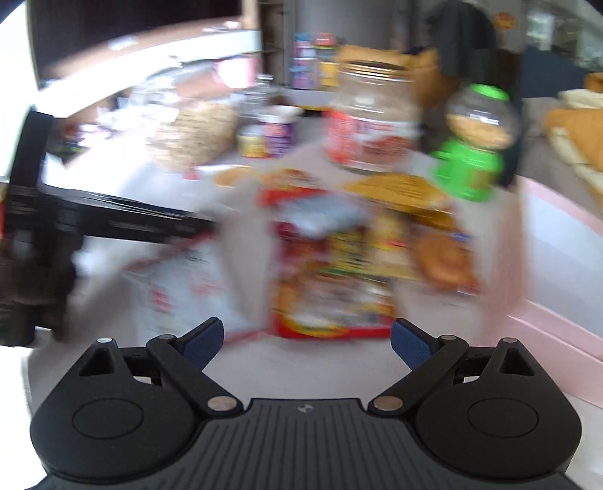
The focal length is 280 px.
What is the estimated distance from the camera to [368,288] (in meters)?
0.213

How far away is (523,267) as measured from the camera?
156mm

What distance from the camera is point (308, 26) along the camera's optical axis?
2.427 meters

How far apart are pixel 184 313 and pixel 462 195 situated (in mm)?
344

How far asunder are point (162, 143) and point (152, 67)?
141.4 centimetres

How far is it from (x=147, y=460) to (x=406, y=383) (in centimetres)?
6.1

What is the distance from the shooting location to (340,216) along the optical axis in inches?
9.94

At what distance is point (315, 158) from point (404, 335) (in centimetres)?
32.8

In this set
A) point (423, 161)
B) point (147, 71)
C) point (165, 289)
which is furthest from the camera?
point (147, 71)

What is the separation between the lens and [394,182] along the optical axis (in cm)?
25.7

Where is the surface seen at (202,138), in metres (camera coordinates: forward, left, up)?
(0.577, 0.238, 0.261)

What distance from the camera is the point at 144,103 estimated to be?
496 mm

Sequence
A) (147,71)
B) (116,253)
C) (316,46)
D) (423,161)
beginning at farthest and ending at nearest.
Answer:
(316,46) > (147,71) > (423,161) > (116,253)

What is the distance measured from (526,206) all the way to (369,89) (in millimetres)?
220

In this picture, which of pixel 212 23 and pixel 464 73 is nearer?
pixel 464 73

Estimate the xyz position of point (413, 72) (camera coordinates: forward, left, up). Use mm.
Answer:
(1197, -570, 963)

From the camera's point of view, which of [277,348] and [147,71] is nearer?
[277,348]

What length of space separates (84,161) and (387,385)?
6.062ft

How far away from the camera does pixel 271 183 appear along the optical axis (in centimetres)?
30.7

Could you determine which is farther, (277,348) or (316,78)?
(316,78)

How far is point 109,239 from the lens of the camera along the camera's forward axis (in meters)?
0.274

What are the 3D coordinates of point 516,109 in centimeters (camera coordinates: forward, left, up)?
(106.0, -114.7, 78.3)

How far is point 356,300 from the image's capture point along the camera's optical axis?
205mm
